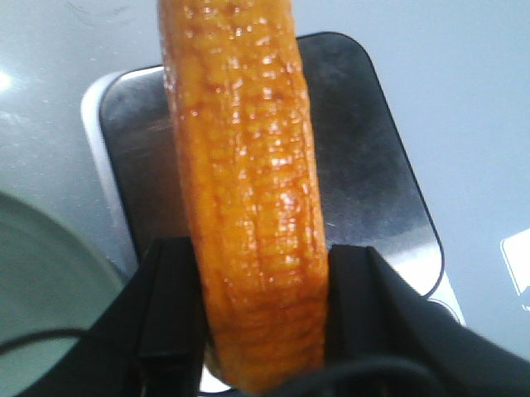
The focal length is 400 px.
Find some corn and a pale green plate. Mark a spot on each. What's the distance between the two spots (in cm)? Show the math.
Corn: at (236, 88), depth ≈ 9.0 cm
Pale green plate: at (58, 283), depth ≈ 17.7 cm
Difference across the image ≈ 10.6 cm
Depth difference = 17.7 - 9.0 = 8.7 cm
Distance = √(difference across the image² + depth difference²) = √(10.6² + 8.7²) = 13.7 cm
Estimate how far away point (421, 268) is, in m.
0.195
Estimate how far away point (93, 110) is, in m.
0.173
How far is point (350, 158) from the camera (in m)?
0.197
